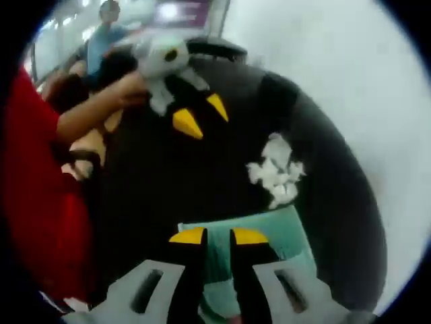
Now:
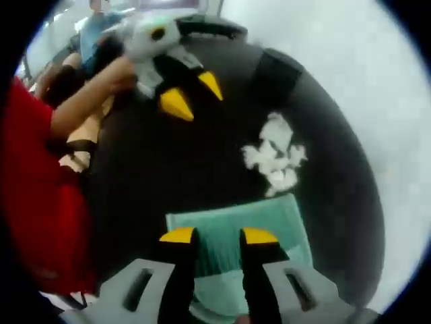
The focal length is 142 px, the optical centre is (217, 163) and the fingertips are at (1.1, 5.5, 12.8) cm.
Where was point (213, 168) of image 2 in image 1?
[220, 182]
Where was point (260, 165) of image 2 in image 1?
[264, 180]
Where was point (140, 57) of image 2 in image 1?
[153, 76]
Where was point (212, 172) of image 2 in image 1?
[219, 186]
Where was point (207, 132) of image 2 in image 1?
[215, 150]
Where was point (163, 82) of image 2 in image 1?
[175, 101]
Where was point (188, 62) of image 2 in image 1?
[198, 84]
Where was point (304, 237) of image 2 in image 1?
[306, 246]
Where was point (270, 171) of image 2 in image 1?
[272, 185]
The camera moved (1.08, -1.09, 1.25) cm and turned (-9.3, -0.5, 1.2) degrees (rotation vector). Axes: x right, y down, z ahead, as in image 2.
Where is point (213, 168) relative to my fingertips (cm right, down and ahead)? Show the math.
In image 1: (220, 182)
Lens distortion: small
Corrected for the turn = (220, 182) rotated by (9.3, 0.5, -1.2) degrees = (221, 159)
Disparity in y = 159 - 168 = -9 px, too small to triangulate
Depth ≈ 16.9 cm
Right of the camera = (x - centre x) * depth / focal length = (213 - 217) * 16.9 / 142 = -0.5 cm
Down from the camera = (y - centre y) * depth / focal length = (168 - 163) * 16.9 / 142 = 0.6 cm
From the fingertips = (right, down, depth) - fingertips = (-0.5, 0.6, 16.9) - (1.1, 5.5, 12.8) = (-1.6, -4.9, 4.1) cm
Between the fingers? no
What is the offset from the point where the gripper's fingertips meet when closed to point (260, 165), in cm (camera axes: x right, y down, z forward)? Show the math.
In image 1: (264, 180)
Lens distortion: small
Corrected for the turn = (264, 180) rotated by (9.3, 0.5, -1.2) degrees = (265, 156)
Disparity in y = 156 - 165 = -9 px, too small to triangulate
Depth ≈ 17.3 cm
Right of the camera ≈ 5.5 cm
Down from the camera ≈ 0.3 cm
From the fingertips = (right, down, depth) - fingertips = (5.5, 0.3, 17.3) - (1.1, 5.5, 12.8) = (4.4, -5.2, 4.5) cm
Between the fingers? no
